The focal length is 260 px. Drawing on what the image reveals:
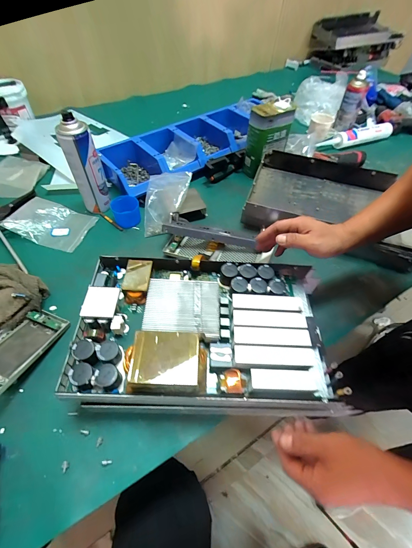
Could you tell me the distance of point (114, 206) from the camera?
61.9 centimetres

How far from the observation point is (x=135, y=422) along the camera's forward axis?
0.39 m

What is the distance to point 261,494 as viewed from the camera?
935 mm

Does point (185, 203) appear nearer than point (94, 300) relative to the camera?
No

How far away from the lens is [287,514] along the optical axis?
0.91 meters

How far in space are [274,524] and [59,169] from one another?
1346mm

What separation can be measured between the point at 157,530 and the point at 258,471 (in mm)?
566

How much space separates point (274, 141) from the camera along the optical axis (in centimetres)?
71.8

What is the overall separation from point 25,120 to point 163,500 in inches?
47.69

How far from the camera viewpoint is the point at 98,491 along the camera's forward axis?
33.8cm

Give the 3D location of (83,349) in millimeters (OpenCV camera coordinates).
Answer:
(-166, 103, 355)

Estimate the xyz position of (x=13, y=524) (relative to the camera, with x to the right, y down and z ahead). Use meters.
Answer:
(-0.228, 0.296, 0.309)

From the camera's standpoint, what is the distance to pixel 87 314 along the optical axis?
380 millimetres

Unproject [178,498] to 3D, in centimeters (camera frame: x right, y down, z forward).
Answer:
(-6.1, 50.5, 58.6)

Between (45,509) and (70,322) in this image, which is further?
(70,322)

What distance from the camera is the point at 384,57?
60.60 inches

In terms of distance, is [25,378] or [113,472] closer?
[113,472]

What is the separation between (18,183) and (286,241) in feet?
2.48

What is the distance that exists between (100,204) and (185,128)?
1.283ft

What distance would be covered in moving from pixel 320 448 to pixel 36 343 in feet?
1.46

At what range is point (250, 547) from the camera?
859 millimetres

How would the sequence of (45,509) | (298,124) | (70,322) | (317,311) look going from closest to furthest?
(45,509) < (70,322) < (317,311) < (298,124)

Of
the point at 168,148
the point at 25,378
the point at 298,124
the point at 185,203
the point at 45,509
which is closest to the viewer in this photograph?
the point at 45,509
